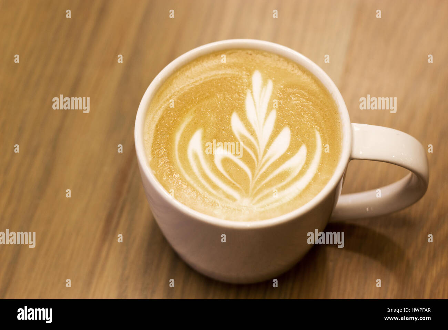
Query: the cup rim further than 200mm from cam
True or false?
Result: true
Query: Is the coffee cup handle farther from the camera than the spot at pixel (274, 35), or is it the other way around?
Result: the spot at pixel (274, 35)
Query: the depth at the coffee?
Result: 320mm
Query: Which lies at a shorter distance from the camera: the spot at pixel (49, 159) or the spot at pixel (294, 155)?
Result: the spot at pixel (294, 155)
